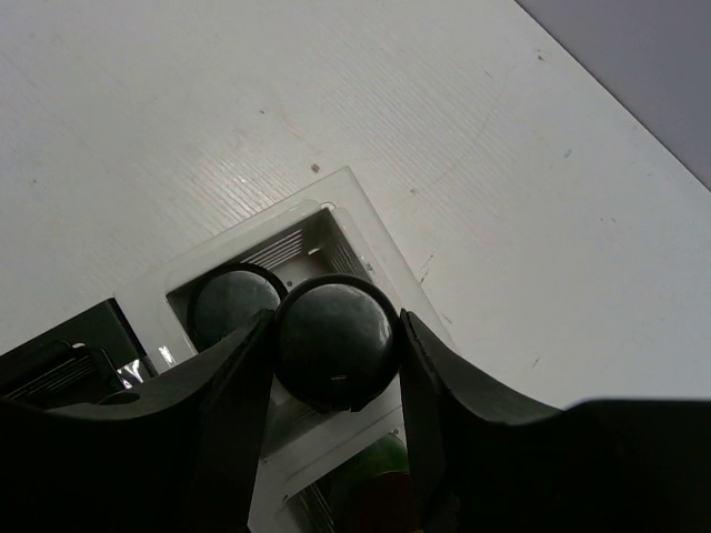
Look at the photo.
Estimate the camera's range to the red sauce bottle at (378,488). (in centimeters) In camera coordinates, the red sauce bottle at (378,488) has a depth of 18.4 cm.
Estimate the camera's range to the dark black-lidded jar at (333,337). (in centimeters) In camera coordinates, the dark black-lidded jar at (333,337) has a depth of 13.0 cm.
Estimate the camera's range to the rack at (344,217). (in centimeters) In camera coordinates, the rack at (344,217) has a depth of 18.0 cm.
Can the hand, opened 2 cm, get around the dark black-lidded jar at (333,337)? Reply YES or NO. NO.
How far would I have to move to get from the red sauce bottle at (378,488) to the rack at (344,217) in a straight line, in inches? The red sauce bottle at (378,488) and the rack at (344,217) are 4.5 in apart.
